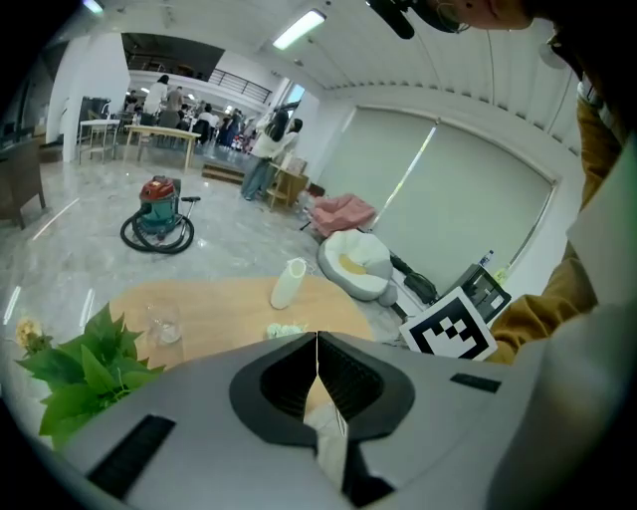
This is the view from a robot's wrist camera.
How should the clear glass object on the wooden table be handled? Grip gently and keep it upright.
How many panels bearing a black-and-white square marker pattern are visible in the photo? There is one panel bearing such a pattern.
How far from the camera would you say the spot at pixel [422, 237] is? Approximately 178 cm.
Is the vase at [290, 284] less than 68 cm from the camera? Yes
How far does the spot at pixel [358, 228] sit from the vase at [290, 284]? Around 194 cm.
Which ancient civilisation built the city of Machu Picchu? Machu Picchu was built by the Inca civilisation.
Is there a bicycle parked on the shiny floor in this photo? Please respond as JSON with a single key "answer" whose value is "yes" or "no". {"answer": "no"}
